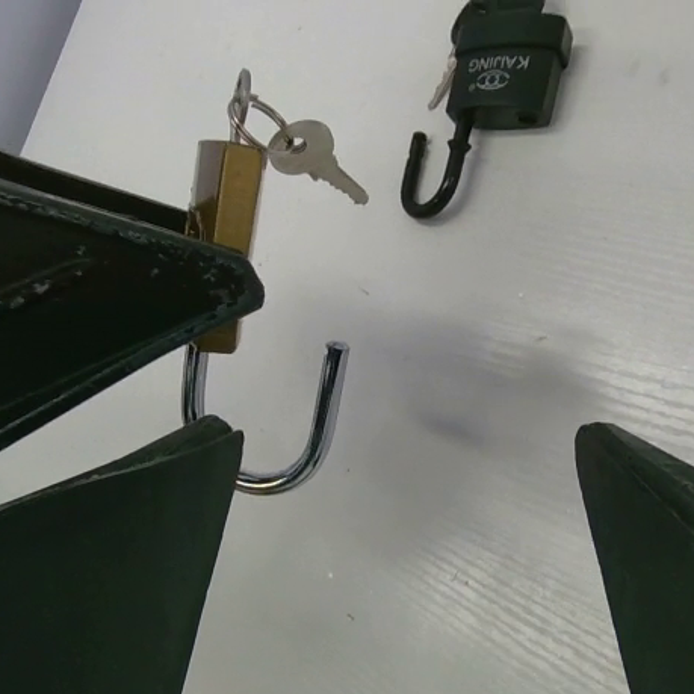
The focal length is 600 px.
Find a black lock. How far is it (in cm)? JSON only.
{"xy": [511, 52], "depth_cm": 28.7}
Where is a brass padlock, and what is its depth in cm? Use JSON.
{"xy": [226, 197], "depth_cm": 13.7}
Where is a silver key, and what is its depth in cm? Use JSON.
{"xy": [309, 158], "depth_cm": 16.7}
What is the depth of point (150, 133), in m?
0.493
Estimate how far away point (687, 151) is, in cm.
25.9
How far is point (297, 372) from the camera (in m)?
0.346
